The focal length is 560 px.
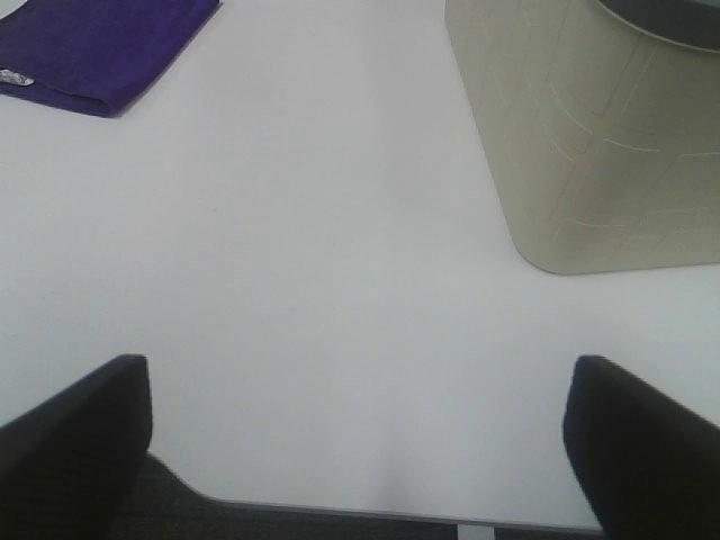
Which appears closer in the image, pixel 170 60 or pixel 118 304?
pixel 118 304

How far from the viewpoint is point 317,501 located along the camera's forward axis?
31.3 centimetres

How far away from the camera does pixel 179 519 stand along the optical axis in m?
0.306

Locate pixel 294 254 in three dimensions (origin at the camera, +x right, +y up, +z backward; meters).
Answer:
(-0.048, -0.003, -0.406)

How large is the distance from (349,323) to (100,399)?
280 millimetres

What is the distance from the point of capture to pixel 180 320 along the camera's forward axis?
37.7cm

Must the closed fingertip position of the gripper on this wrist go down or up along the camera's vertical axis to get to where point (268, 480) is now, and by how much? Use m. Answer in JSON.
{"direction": "down", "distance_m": 0.099}

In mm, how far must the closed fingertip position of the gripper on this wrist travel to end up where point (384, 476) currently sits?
221

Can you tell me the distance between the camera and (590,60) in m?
0.257

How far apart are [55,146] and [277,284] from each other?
23.5 cm

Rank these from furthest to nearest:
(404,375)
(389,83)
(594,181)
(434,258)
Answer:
(389,83)
(434,258)
(404,375)
(594,181)

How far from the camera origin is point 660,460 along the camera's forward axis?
0.091 m

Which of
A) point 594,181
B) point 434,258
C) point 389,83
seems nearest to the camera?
point 594,181

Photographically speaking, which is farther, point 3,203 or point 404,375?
point 3,203

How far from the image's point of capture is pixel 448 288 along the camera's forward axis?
0.388 meters

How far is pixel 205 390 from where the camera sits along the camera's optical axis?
0.349 m

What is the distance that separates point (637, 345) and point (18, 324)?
40.4 cm

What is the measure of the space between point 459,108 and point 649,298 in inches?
8.59

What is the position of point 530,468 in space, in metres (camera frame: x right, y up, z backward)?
(0.096, -0.123, -0.321)

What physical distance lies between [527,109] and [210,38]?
34.3cm

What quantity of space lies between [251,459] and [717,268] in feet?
1.099

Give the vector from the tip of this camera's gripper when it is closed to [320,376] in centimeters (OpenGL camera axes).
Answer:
(-2.5, -4.8, -23.3)

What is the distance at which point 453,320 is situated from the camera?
374mm

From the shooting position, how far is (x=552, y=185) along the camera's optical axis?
0.330 meters

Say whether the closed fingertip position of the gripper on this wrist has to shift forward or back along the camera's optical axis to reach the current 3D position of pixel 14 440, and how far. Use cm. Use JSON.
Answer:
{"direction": "back", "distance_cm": 3.7}

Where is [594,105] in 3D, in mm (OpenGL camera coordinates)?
(111, 69, -269)

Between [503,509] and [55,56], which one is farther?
[55,56]
